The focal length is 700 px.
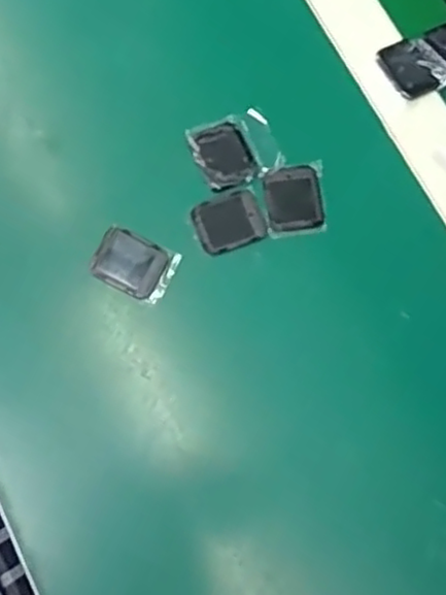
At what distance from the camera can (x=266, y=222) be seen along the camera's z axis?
0.421 m

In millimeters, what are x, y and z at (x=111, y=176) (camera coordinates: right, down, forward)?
(-161, -174, 1006)

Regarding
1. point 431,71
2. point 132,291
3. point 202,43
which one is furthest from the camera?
point 202,43

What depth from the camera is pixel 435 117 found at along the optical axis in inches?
17.52

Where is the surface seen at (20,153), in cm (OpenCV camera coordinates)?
(-30.9, -21.9, 105.5)

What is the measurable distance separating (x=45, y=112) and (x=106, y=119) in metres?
0.102

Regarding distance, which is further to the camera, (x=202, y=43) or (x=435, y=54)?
(x=202, y=43)

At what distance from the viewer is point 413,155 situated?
0.443 m

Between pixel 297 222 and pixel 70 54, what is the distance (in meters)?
0.664

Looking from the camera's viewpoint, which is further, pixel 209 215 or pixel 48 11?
pixel 48 11

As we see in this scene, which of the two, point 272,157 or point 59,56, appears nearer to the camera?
point 272,157

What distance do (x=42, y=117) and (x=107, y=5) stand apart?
0.197 metres

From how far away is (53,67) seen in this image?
983mm

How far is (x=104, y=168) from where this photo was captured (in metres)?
1.013

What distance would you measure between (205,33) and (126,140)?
183 millimetres

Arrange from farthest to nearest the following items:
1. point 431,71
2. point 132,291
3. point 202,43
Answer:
point 202,43 → point 431,71 → point 132,291

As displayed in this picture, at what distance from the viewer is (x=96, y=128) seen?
39.44 inches

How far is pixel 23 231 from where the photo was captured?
108.2 centimetres

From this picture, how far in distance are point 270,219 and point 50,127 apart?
2.273 feet

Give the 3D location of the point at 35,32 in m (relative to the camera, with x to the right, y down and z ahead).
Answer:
(-0.261, -0.369, 0.970)

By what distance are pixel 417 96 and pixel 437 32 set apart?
5.1 centimetres

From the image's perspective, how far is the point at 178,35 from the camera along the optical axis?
922mm

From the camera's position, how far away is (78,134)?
102.6 centimetres
